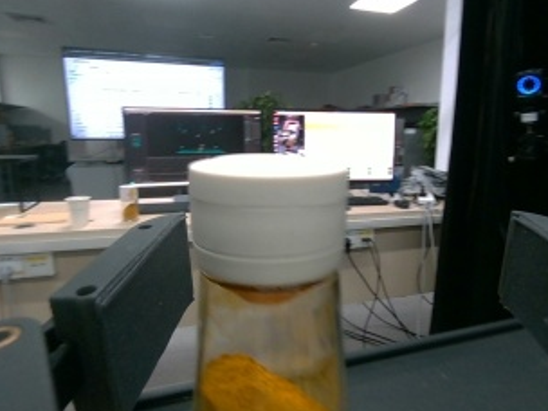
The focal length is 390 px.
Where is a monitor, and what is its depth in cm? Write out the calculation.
Pixel: (114, 80)
Edges: (67, 93), (222, 93)
Size in the image = 222 - 67 = 155 px
Real size ≈ 133.5 cm
Distance from the camera = focal length · real size / size in the image = 390 · 133.5 / 155 = 335.9 cm
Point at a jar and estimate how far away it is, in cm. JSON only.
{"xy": [265, 197], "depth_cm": 11.1}
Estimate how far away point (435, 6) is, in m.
3.96
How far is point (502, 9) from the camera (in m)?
1.11
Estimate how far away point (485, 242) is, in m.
1.21
